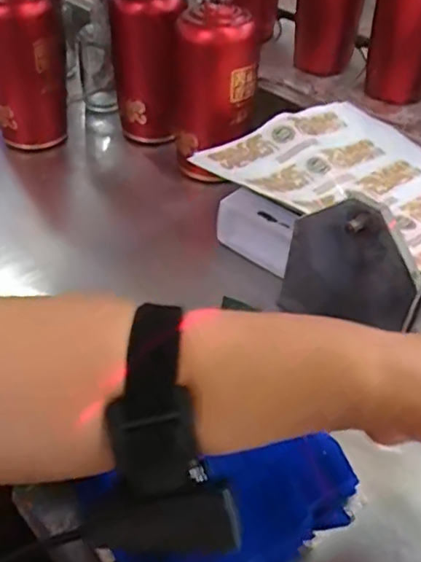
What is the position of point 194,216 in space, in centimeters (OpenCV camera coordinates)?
(-1.6, -6.5, 58.1)

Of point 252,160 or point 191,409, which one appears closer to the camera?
point 191,409

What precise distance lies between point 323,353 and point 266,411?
36 millimetres

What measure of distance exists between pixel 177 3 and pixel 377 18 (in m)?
0.243

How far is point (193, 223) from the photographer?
0.583m

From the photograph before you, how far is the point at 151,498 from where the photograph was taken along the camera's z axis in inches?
10.40

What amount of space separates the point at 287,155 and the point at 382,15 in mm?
258

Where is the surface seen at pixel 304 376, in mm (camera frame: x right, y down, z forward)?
(39, 39, 241)

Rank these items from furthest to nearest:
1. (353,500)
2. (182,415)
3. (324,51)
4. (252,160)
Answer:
(324,51), (252,160), (353,500), (182,415)

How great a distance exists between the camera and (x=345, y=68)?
0.759 meters

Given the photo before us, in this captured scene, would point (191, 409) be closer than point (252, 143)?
Yes

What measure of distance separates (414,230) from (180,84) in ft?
0.902

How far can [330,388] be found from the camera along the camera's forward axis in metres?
0.246

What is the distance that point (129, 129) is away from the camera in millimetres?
643

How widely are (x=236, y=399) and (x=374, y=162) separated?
0.376m

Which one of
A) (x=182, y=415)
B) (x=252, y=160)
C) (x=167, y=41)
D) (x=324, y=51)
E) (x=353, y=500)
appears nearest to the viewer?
(x=182, y=415)

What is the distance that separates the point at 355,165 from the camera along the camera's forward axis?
541 millimetres

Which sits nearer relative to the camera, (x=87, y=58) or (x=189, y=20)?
(x=189, y=20)

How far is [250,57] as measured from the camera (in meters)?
0.530

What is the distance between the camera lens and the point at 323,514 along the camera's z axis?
1.141 feet

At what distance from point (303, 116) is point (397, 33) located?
0.632 ft

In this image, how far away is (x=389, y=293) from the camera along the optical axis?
387 mm

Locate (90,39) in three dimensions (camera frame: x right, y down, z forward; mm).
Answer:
(-141, -284, 661)
